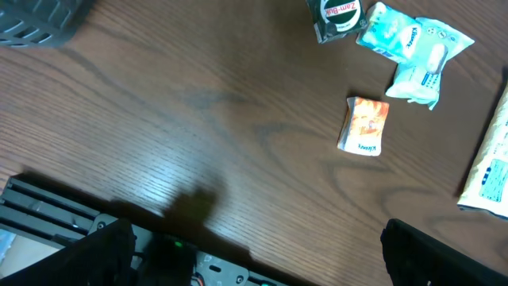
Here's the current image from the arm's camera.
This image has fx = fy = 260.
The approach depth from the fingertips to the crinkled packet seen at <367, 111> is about 0.25m.
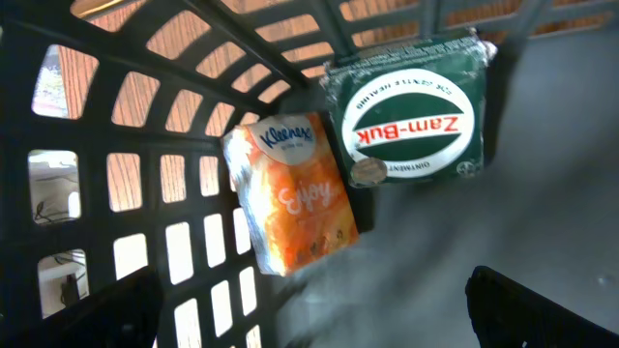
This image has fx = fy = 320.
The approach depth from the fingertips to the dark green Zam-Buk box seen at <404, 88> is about 0.06m.
